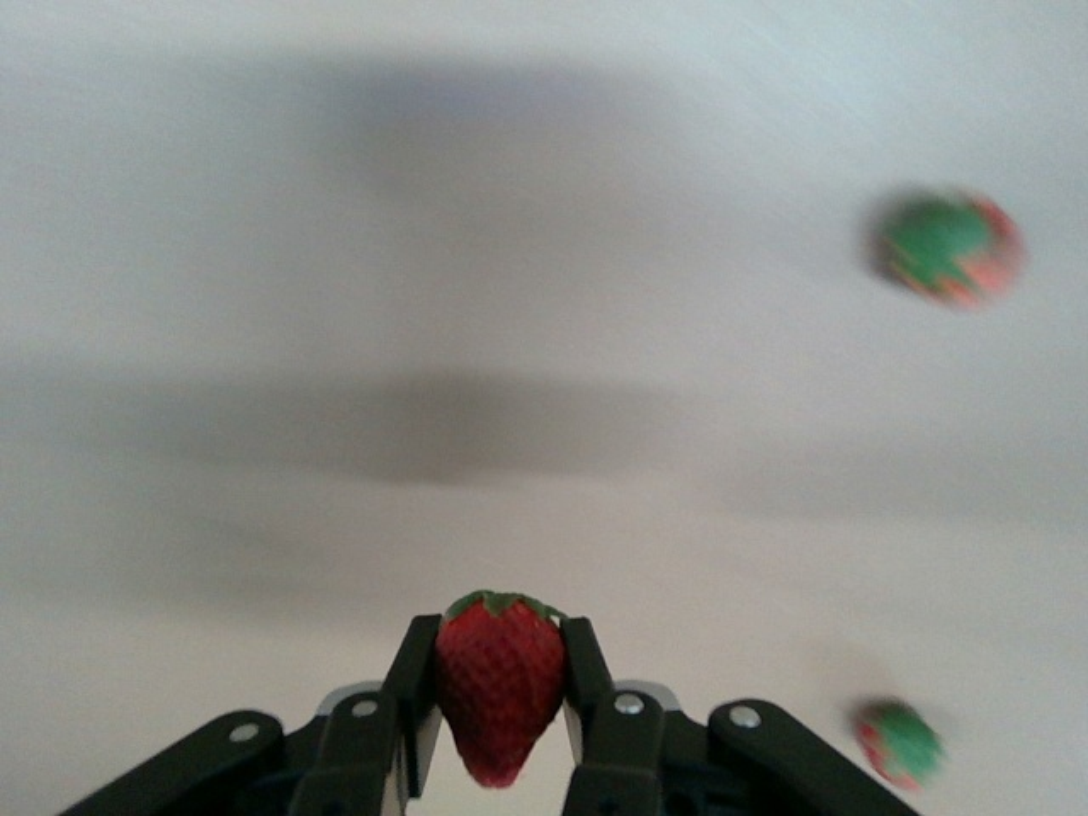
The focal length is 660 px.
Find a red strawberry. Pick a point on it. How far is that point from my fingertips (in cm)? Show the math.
Where the fingertips would meet: at (505, 650), depth ~ 16.4 cm
Red strawberry: at (500, 653), depth ~ 13.5 cm
Forward = object depth - fingertip depth = 13.5 - 16.4 = -2.9 cm
Right of the fingertips ~ 0.1 cm
Down from the fingertips ~ -1.0 cm
Distance = sqrt(forward**2 + right**2 + down**2) = sqrt((-2.9)**2 + 0.1**2 + (-1.0)**2) = 3.1 cm
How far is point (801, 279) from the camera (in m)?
0.22
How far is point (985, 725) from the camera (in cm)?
30.0
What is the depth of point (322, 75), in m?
0.20
